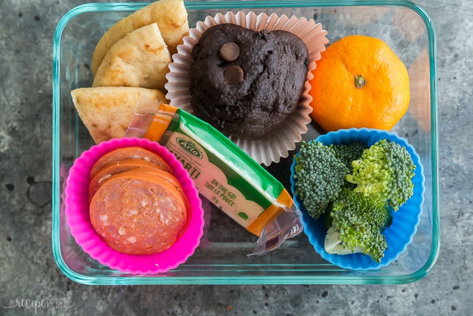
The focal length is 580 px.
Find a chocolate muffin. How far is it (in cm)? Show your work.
Position in the image: (247, 78)
Edge pixels: (192, 96), (308, 58)
Apparent span = sqrt((308 - 192)**2 + (96 - 58)**2) = 122 px
True span ~ 5.9 cm
Distance from the camera = focal length * true span / apparent span = 580 * 5.9 / 122 = 28.0 cm
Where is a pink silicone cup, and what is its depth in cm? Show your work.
Position in the image: (96, 242)
Edge pixels: (68, 175), (193, 252)
Apparent span = sqrt((193 - 68)**2 + (252 - 175)**2) = 147 px
True span ~ 7.1 cm
Distance from the camera = focal length * true span / apparent span = 580 * 7.1 / 147 = 28.0 cm
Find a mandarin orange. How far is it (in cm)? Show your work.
Position in the image: (359, 86)
Edge pixels: (312, 96), (407, 74)
Apparent span = sqrt((407 - 312)**2 + (96 - 74)**2) = 98 px
True span ~ 4.8 cm
Distance from the camera = focal length * true span / apparent span = 580 * 4.8 / 98 = 28.4 cm
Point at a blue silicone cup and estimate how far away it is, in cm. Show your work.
Position in the image: (400, 216)
Edge pixels: (362, 269), (377, 130)
Apparent span = sqrt((377 - 362)**2 + (269 - 130)**2) = 140 px
True span ~ 6.9 cm
Distance from the camera = focal length * true span / apparent span = 580 * 6.9 / 140 = 28.6 cm
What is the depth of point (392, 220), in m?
0.294
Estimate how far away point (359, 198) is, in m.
0.279
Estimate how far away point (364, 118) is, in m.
0.290
